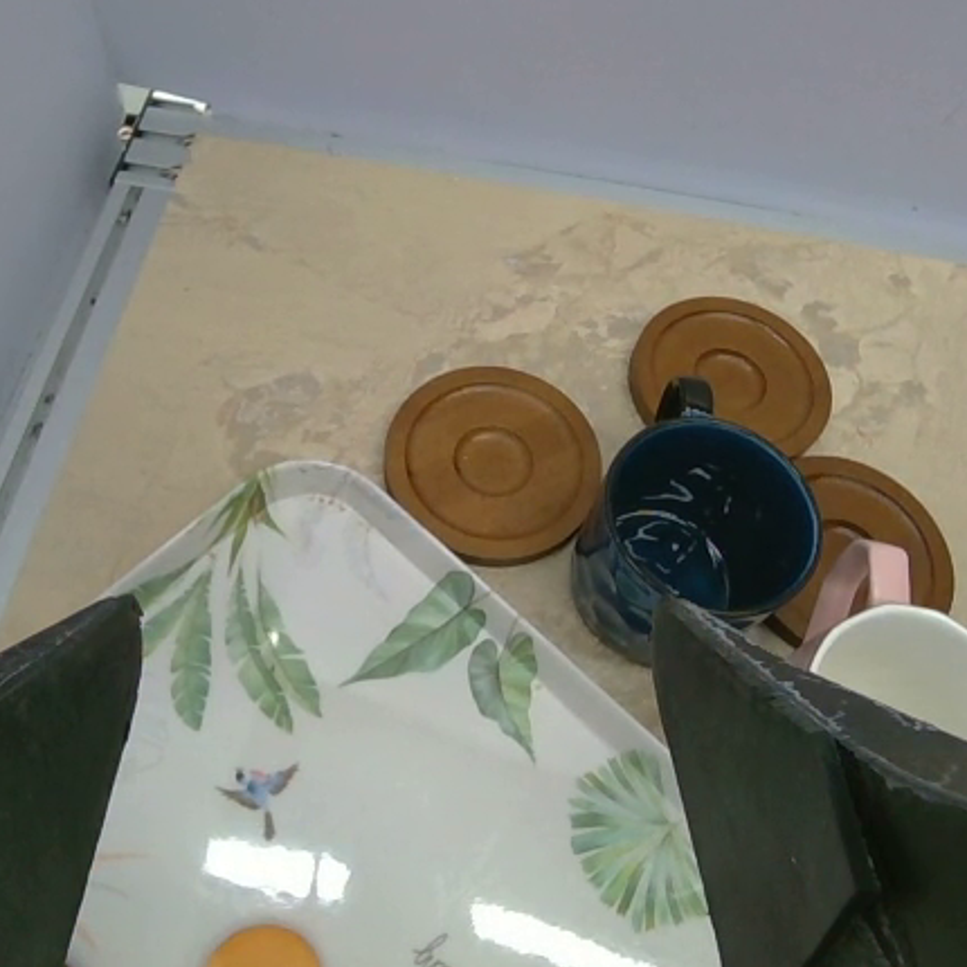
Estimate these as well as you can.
With a barrier placed midway between the orange round biscuit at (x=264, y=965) and the navy cup, which side of it in the image, right or left, would the arm reach to grab the navy cup?
right
If the navy cup and the orange round biscuit traded places in a tray, with the navy cup moving to where the orange round biscuit is, which way in the image would the navy cup move, right or left?
left
